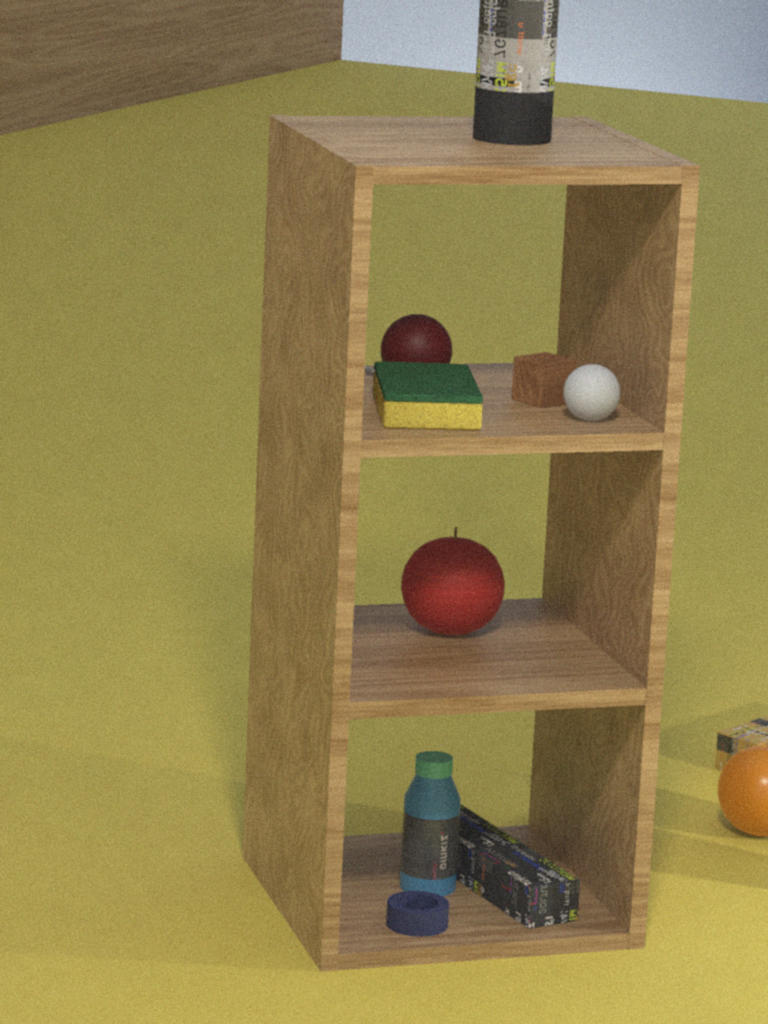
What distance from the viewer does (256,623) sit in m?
2.657

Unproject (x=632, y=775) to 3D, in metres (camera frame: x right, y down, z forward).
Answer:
(0.193, 0.205, 2.550)

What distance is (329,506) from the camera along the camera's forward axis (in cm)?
243.5

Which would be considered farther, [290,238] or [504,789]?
[504,789]

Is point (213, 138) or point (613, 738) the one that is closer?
point (613, 738)

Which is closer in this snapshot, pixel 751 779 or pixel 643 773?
pixel 643 773

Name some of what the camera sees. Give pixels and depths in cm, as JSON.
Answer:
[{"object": "bottle", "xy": [430, 826], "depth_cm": 260.6}, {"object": "box", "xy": [514, 875], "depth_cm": 258.0}]

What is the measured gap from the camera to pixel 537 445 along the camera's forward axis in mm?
2437

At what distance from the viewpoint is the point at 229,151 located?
6.443 m

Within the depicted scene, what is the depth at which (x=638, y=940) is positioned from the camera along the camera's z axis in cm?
257.0

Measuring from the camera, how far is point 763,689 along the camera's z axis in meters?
3.234

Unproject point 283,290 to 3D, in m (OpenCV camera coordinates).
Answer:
(-0.078, -0.172, 2.544)

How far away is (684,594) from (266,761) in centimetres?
100.8

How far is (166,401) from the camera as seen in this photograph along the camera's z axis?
4.326 m

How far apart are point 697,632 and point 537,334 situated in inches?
59.08

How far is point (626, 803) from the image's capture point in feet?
8.413

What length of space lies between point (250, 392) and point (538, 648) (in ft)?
6.044

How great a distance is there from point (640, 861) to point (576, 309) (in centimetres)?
44.6
